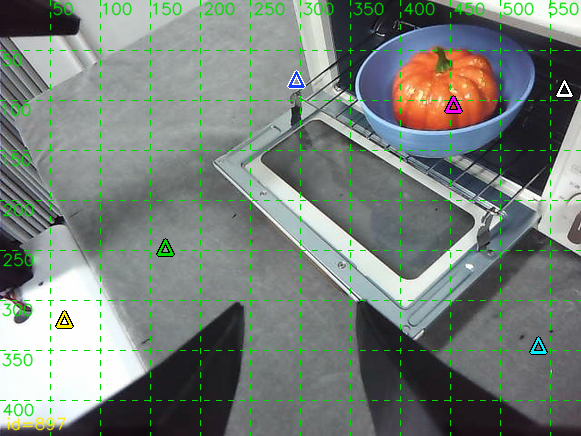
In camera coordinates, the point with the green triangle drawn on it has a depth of 0.45 m.
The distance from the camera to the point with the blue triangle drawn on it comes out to 0.59 m.
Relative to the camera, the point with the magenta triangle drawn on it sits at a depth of 0.31 m.
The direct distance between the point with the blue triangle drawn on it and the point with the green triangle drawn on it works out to 0.31 m.
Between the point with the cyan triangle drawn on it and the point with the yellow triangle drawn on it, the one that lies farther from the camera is the point with the yellow triangle drawn on it.
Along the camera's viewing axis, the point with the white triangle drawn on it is 0.30 m out.
